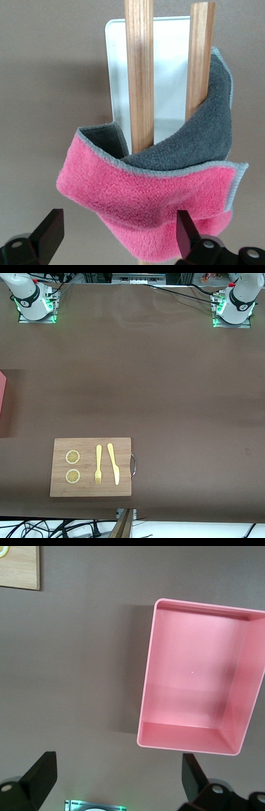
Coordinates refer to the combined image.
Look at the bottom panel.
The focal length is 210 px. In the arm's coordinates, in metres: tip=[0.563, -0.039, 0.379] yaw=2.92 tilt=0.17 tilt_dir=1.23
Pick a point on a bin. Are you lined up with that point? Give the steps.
Bin: pixel (148, 706)
Where the gripper would land: (132, 660)
Offset right in the image ~ 0.040 m
Offset up in the image ~ -0.123 m
Image right, in the arm's axes = (cos(yaw), sin(yaw)) = (cos(2.92), sin(2.92)) = (-0.976, 0.220)
Image up, in the arm's axes = (-sin(yaw), cos(yaw)) = (-0.220, -0.976)
Move = offset right * image right + offset up * image up = 0.040 * (-0.976, 0.220) + (-0.123) * (-0.220, -0.976) = (-0.012, 0.129) m
New position = tip + move = (0.563, -0.039) + (-0.012, 0.129) = (0.551, 0.090) m
Length of the move = sqrt((-0.012)**2 + 0.129**2) = 0.130 m
Lined up (within 0.02 m)? 0.130 >= 0.02, so no
